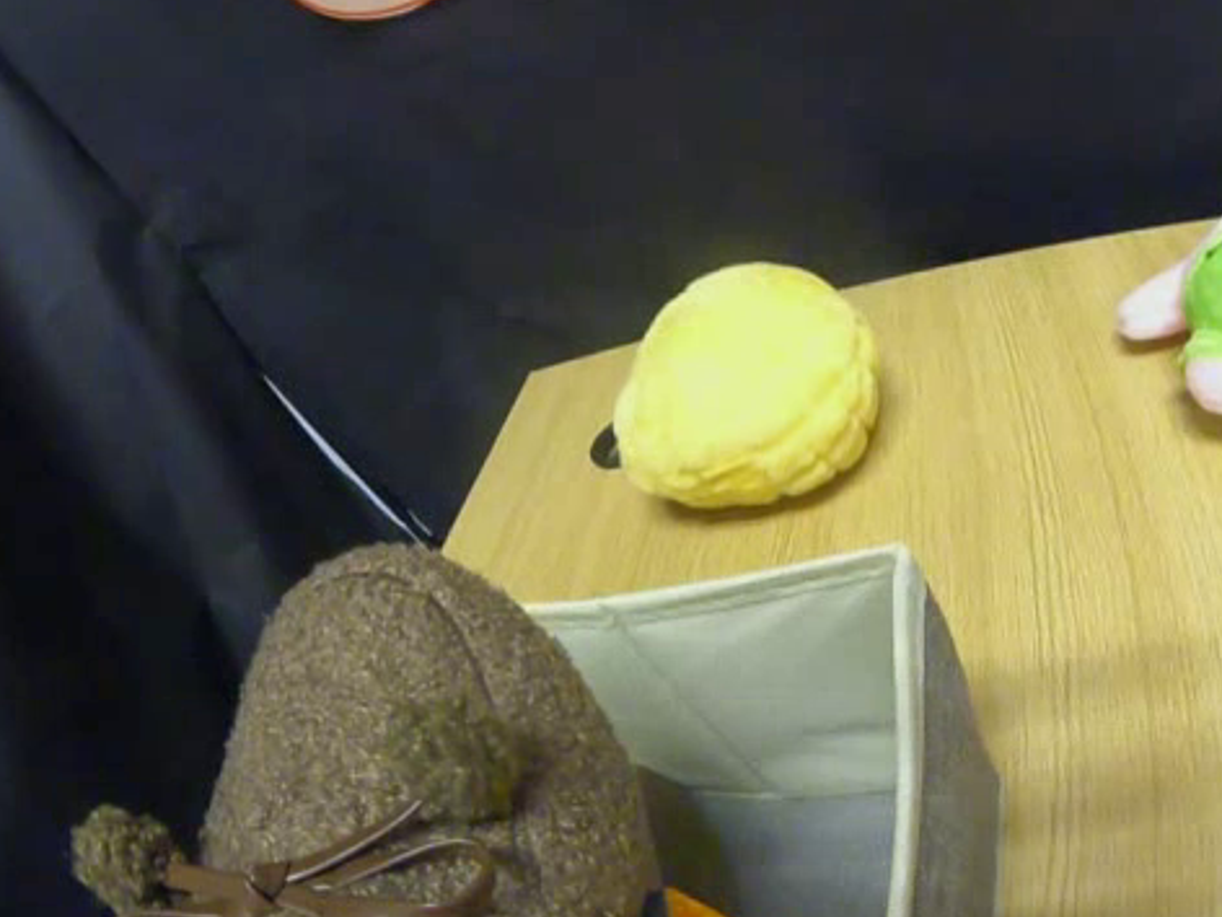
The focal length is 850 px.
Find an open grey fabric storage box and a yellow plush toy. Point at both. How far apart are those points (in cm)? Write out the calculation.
Open grey fabric storage box: at (840, 747), depth ≈ 29.1 cm
Yellow plush toy: at (746, 384), depth ≈ 44.5 cm
Difference across the image ≈ 18.3 cm
Depth difference = 44.5 - 29.1 = 15.4 cm
Straight-line distance = √(difference across the image² + depth difference²) = √(18.3² + 15.4²) = 23.9 cm
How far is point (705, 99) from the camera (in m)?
0.59
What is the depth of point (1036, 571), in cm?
38.6
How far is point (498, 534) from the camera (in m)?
0.63
